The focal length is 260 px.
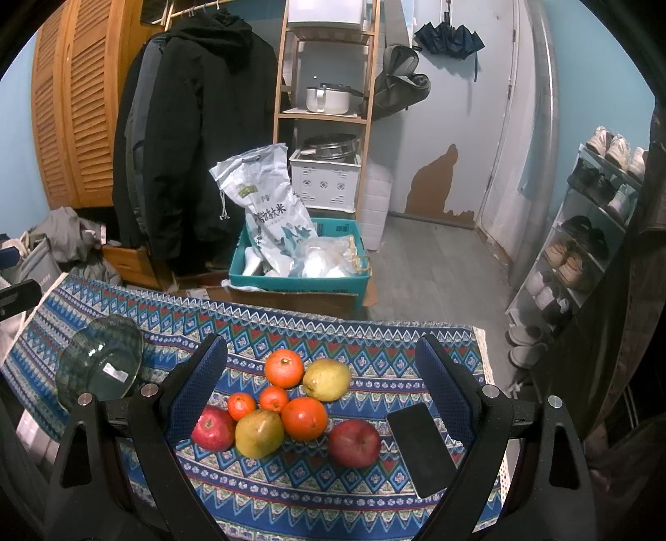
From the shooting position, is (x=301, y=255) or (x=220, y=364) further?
(x=301, y=255)

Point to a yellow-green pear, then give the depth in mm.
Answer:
(258, 433), 269 mm

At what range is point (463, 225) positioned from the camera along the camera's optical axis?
5.500ft

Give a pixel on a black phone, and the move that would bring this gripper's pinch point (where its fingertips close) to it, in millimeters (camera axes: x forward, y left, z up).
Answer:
(421, 449), offset (166, -148, -234)

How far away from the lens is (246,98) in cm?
64.2

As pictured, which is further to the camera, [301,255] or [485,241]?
[485,241]

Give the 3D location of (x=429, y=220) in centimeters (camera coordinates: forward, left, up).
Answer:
(169.4, -76.2, 34.9)

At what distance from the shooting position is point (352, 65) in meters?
0.780

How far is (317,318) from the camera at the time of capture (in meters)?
0.480

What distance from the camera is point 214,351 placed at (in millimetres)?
98

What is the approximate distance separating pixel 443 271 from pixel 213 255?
1128 mm

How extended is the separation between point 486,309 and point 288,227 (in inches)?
39.73

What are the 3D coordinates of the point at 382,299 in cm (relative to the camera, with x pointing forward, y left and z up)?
(108.1, -26.1, -13.1)

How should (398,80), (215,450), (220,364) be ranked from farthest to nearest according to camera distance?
(398,80)
(215,450)
(220,364)

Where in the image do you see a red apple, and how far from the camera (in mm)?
[354,443], 271 mm

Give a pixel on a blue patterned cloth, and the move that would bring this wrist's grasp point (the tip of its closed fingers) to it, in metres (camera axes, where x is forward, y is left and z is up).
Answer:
[354,345], offset (0.314, -0.057, -0.099)

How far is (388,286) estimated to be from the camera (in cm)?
114.7

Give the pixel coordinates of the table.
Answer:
[291,490]

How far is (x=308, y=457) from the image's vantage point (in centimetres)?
29.7

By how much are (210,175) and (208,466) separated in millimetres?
682

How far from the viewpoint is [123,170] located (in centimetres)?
56.5

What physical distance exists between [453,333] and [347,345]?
0.213m
